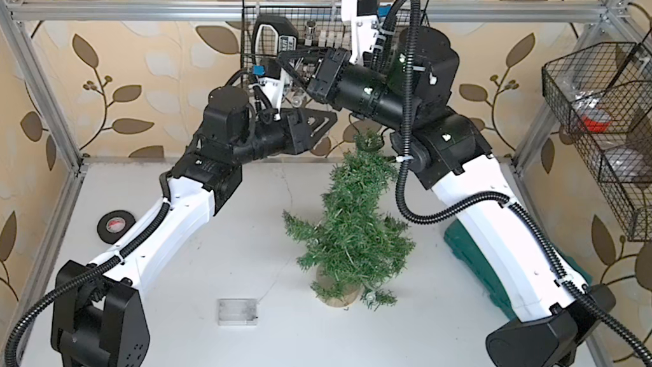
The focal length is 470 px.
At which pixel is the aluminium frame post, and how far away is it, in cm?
(58, 144), 120.2 cm
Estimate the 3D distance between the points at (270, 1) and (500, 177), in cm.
61.6
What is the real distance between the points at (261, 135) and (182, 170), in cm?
13.3
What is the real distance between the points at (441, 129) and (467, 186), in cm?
7.2
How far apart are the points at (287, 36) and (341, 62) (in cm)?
30.9
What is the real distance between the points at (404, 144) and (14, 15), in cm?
83.7
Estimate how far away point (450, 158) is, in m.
0.521
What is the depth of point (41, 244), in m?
1.129
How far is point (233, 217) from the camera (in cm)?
91.1
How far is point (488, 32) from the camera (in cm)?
99.0
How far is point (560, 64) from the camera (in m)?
0.861
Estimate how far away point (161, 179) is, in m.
0.620
